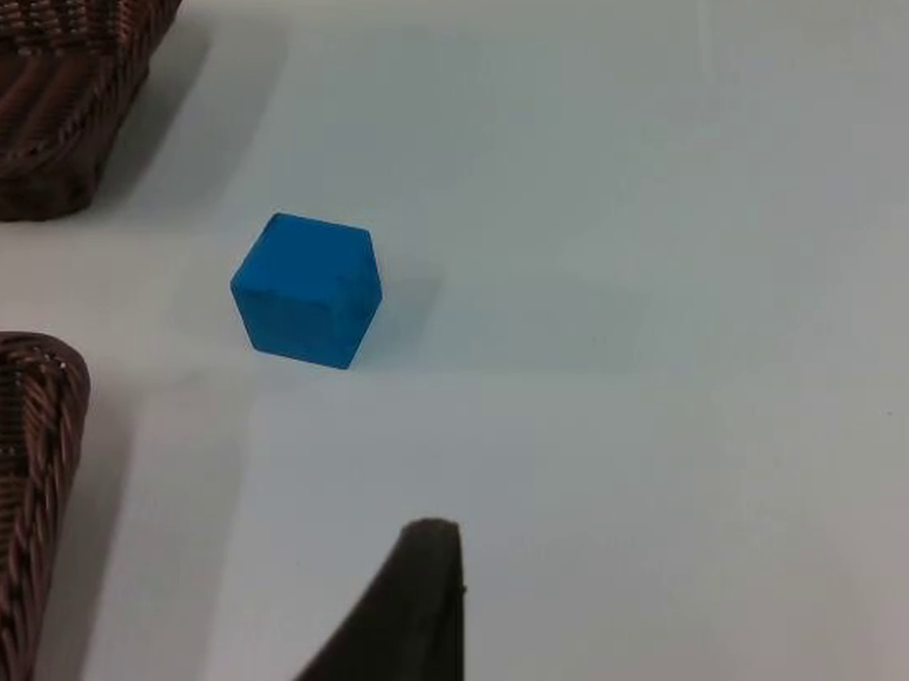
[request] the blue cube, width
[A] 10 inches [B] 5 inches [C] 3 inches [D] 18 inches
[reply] C
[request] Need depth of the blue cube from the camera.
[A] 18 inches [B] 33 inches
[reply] A
